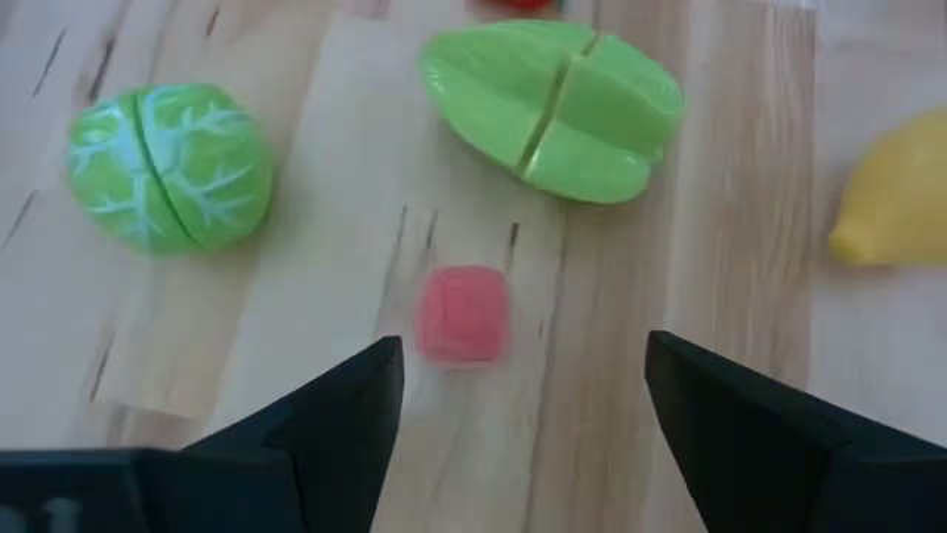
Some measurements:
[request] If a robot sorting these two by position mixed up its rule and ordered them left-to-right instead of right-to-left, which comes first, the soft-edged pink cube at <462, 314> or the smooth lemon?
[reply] the soft-edged pink cube
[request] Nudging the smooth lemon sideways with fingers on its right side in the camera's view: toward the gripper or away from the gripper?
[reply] toward the gripper
